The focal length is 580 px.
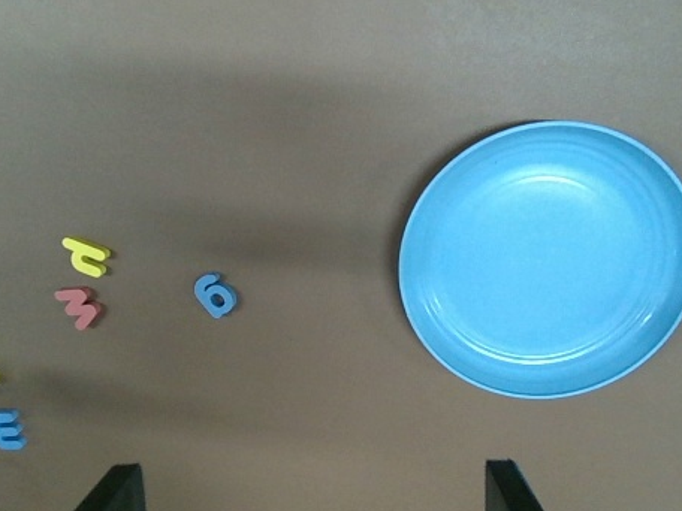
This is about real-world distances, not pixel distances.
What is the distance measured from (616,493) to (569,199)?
25.2 cm

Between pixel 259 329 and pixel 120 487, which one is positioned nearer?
pixel 120 487

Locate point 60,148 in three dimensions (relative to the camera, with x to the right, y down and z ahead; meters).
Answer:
(-0.202, -0.077, 0.420)

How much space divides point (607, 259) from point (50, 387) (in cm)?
45.1

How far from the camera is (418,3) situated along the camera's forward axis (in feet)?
1.194

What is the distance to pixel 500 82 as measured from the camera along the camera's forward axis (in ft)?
1.224

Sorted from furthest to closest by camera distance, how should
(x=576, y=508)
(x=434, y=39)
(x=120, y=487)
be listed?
(x=576, y=508) → (x=434, y=39) → (x=120, y=487)

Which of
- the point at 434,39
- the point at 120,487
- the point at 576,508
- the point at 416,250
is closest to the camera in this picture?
the point at 120,487

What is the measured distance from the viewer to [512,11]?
0.359 metres

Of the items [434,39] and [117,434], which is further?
[117,434]

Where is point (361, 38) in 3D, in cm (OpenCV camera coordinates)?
(1.3, -14.1, 37.4)

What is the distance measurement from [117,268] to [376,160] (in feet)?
0.703

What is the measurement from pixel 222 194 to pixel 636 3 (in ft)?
0.975

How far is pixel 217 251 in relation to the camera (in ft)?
1.416

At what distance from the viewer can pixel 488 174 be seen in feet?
1.263

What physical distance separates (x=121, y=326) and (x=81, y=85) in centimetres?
18.3

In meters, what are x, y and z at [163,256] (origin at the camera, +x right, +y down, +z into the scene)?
(-0.133, 0.001, 0.438)

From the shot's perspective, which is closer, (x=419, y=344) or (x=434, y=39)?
(x=434, y=39)

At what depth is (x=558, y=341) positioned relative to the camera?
41.7 centimetres

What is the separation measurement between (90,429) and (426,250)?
1.073ft

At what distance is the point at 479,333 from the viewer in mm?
421

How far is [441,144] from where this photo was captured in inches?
15.32

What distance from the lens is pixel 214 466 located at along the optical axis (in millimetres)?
494
